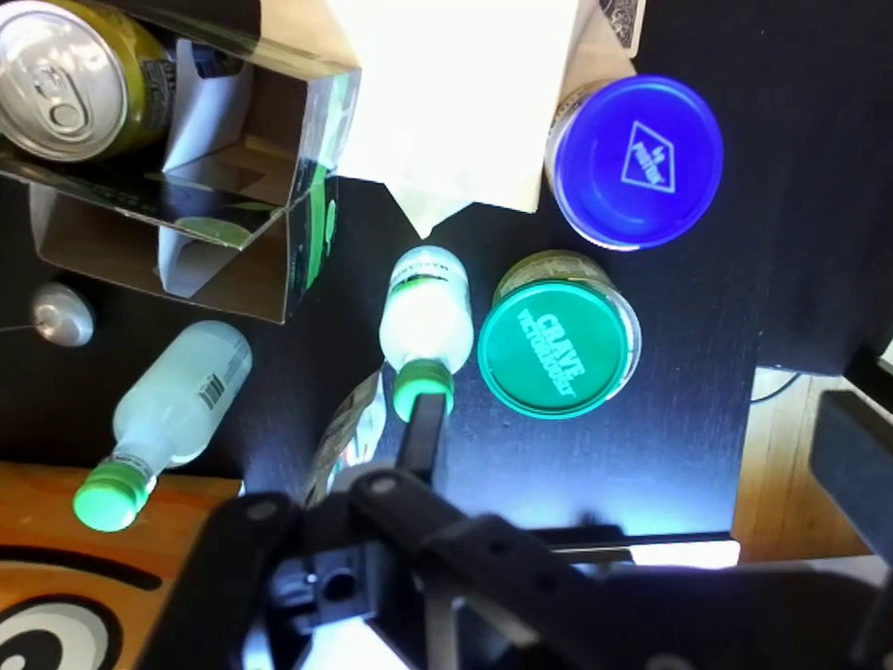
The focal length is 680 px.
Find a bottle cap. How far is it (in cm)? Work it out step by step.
Position in the image: (112, 494)
Edge pixels: (85, 479), (136, 515)
Size in pixels = sqrt((136 - 85)**2 + (515 - 479)**2) = 62 px
Actual size ~ 2.7 cm
Depth = focal length * actual size / size in pixels = 680 * 2.7 / 62 = 29.6 cm
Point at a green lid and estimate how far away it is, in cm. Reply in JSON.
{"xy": [553, 352], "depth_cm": 40.0}
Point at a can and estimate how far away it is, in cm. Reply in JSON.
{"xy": [70, 66], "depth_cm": 25.0}
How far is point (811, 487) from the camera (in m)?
1.51
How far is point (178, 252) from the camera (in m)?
0.33
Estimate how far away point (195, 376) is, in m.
0.38
